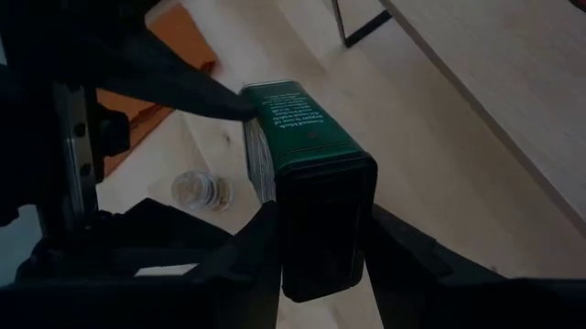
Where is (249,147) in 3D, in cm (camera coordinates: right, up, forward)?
(-2.2, 0.9, 14.2)

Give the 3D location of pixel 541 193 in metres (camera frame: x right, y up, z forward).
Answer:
(0.208, -0.023, 0.248)

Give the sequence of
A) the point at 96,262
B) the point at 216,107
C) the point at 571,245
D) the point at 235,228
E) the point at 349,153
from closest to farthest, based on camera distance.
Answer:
the point at 349,153
the point at 216,107
the point at 96,262
the point at 571,245
the point at 235,228

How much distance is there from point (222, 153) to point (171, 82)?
0.244 meters

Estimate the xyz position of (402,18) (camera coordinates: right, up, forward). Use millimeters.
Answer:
(58, 80, 159)

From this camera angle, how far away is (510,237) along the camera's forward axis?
250 mm

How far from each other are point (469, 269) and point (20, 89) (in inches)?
6.23

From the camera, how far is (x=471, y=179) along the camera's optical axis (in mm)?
266

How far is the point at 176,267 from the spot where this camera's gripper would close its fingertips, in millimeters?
73

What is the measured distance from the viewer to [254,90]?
0.135 m

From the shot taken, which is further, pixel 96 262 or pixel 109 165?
pixel 109 165

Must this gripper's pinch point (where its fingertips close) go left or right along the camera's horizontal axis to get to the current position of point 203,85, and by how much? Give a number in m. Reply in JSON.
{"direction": "left", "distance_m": 0.046}

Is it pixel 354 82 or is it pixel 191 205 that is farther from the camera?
pixel 354 82

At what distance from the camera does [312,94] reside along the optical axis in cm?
32.4

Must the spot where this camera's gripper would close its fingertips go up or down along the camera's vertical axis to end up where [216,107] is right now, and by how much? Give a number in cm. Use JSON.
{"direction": "up", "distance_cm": 4.0}

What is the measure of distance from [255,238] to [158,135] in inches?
13.72

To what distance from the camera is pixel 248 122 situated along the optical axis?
135 millimetres

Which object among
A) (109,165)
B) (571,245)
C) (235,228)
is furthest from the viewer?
(109,165)

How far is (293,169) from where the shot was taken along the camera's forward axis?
0.081 metres

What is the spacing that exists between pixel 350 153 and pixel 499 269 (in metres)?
0.243

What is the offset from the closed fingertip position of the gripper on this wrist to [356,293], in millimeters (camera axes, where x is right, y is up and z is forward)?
(46, -102, 169)

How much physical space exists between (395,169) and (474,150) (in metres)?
0.072

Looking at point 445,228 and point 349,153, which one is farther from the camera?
point 445,228

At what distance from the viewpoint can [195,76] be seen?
0.116 meters

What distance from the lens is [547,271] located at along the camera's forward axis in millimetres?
239

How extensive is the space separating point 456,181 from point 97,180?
10.87 inches

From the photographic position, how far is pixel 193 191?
0.920ft
